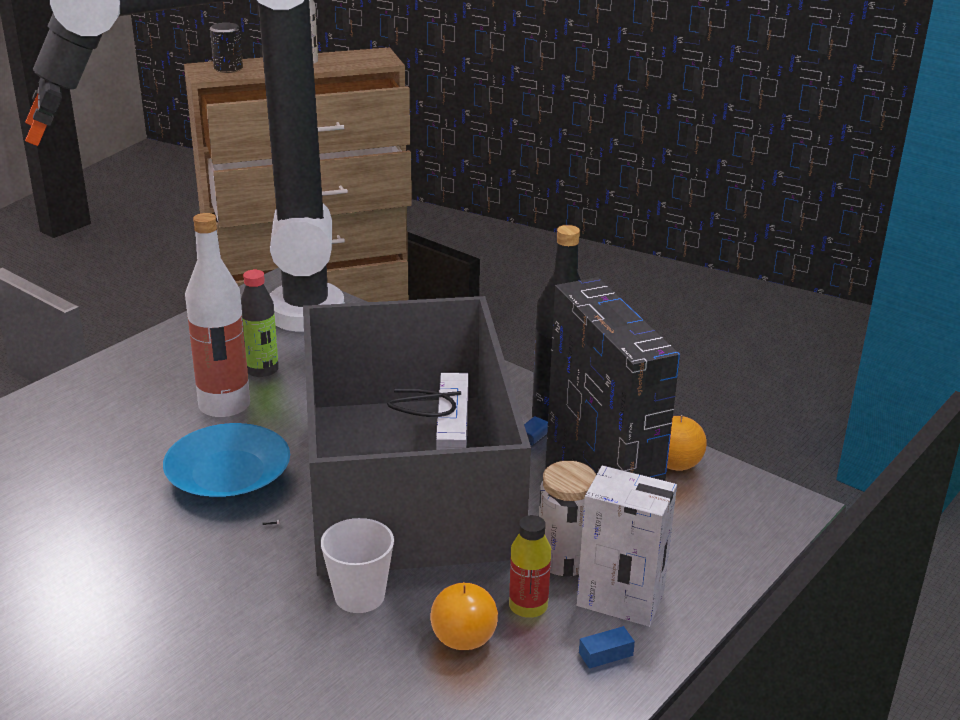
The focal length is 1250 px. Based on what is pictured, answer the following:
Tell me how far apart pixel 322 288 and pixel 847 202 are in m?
2.323

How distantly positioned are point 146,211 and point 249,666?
11.015 ft

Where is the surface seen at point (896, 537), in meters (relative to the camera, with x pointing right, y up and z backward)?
(0.480, -0.205, -1.445)

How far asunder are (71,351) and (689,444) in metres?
2.102

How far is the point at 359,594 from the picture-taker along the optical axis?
145.8 centimetres

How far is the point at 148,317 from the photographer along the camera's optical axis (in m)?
3.844

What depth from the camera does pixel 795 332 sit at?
3830 millimetres

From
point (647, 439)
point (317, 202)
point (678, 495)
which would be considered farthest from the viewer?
point (317, 202)

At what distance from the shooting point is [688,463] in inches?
67.02

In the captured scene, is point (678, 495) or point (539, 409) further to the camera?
point (539, 409)

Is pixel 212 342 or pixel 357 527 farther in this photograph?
pixel 212 342

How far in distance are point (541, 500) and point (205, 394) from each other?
1.891 ft

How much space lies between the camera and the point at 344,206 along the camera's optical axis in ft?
10.691

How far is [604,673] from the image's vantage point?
55.22 inches

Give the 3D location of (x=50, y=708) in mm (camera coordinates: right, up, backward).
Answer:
(-461, -374, -1345)

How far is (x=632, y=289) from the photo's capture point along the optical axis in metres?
4.053

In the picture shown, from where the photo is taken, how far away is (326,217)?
2.017 m
